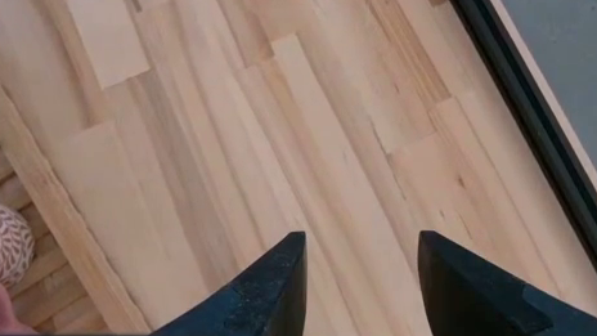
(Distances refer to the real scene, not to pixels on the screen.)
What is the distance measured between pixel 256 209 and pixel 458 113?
0.598 feet

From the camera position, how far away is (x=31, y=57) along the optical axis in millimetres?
355

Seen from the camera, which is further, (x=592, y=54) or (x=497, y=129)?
(x=592, y=54)

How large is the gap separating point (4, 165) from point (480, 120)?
1.244 feet

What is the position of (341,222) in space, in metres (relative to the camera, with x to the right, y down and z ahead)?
(0.034, 0.042, 0.324)

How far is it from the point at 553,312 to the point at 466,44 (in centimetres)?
33.2

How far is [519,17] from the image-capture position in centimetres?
39.8

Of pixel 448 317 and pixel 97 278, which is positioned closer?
pixel 448 317

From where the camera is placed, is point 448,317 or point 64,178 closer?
point 448,317

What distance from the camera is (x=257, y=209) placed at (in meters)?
0.327

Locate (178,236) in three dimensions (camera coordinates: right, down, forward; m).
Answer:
(-0.091, 0.052, 0.325)

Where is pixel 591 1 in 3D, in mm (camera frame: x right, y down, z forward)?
(969, -550, 1310)

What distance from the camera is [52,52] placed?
14.02 inches

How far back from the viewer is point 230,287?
0.073m

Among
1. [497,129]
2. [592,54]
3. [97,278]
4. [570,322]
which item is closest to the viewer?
[570,322]

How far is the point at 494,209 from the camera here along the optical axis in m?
0.323

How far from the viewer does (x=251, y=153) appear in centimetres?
33.6

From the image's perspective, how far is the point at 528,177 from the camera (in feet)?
1.072

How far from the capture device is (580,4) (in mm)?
1309

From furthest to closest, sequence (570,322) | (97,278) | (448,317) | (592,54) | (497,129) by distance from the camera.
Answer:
1. (592,54)
2. (497,129)
3. (97,278)
4. (448,317)
5. (570,322)

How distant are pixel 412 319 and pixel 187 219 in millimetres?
188

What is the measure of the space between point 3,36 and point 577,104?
143.2 cm

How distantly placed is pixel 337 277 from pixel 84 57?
0.271 metres
